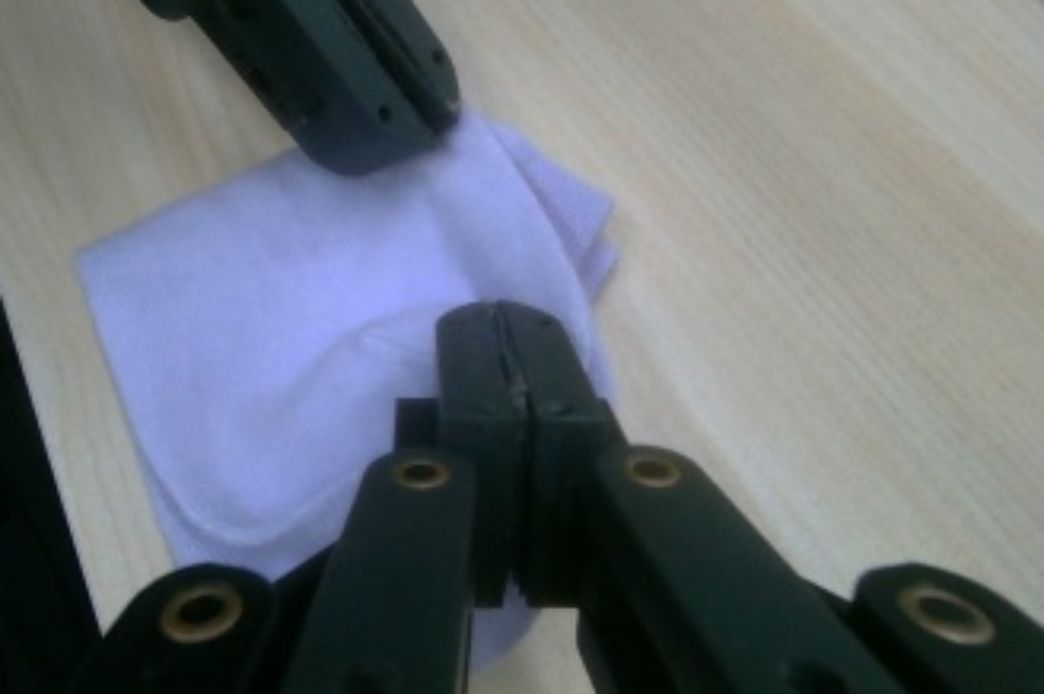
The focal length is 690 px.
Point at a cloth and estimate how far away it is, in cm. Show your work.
Position in the image: (272, 291)
Endpoints: (134, 430), (601, 227)
Apparent size = √((601 - 134)² + (430 - 227)²) = 509 px
Actual size ≈ 9.9 cm
Distance = focal length × actual size / apparent size = 690 × 9.9 / 509 = 13.4 cm
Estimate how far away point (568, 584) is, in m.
0.07
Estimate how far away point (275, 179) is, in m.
0.15
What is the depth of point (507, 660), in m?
0.10
